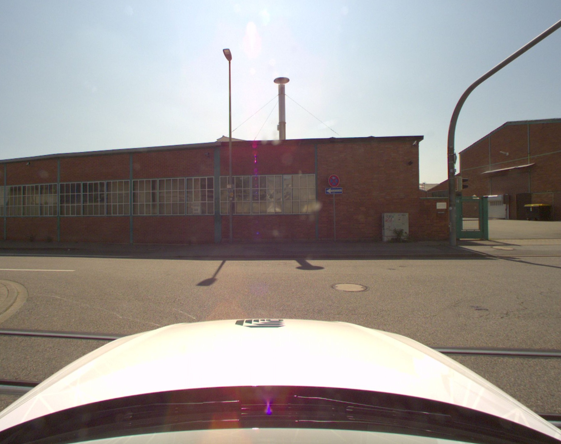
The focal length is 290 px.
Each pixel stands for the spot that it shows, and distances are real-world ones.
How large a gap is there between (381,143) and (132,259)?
40.5 feet

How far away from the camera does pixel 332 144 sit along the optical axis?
14.8m

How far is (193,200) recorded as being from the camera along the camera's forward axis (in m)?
15.2

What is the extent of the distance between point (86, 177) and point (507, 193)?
34.5 metres

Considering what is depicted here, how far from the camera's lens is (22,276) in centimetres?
737

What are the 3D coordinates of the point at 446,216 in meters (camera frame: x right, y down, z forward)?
(7.97, -0.31, 15.00)

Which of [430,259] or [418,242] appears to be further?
[418,242]

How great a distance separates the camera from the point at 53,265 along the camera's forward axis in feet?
30.6

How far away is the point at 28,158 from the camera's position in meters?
16.9

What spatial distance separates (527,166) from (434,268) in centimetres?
2507

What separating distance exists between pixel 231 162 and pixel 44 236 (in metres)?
12.8

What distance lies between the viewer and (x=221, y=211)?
592 inches

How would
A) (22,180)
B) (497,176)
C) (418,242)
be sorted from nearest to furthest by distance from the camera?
(418,242), (22,180), (497,176)

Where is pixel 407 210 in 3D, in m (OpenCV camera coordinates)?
(6.14, -0.60, 14.98)

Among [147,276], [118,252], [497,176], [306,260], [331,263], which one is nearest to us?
[147,276]

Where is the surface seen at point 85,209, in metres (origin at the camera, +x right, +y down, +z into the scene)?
(-11.87, -0.74, 16.82)

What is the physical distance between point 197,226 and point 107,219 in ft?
18.3

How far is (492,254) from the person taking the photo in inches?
462

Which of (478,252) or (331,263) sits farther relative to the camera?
(478,252)

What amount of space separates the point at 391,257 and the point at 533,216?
70.6 feet

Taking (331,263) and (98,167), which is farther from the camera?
(98,167)

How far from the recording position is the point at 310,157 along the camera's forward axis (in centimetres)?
1488

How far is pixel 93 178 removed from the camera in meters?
16.0
